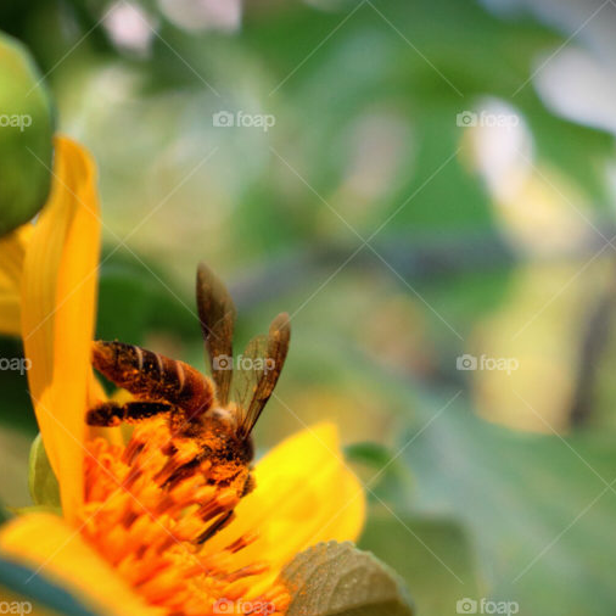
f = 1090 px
Given 30 millimeters, is the flower center nearer the camera than that? Answer yes or no. Answer: no
how far away is the spot at pixel 167,380 from the camera in this shot
No need to be exact. Answer: 75 millimeters
Report the depth value at the bee at 201,392. No need to be exact. Answer: 78 millimeters
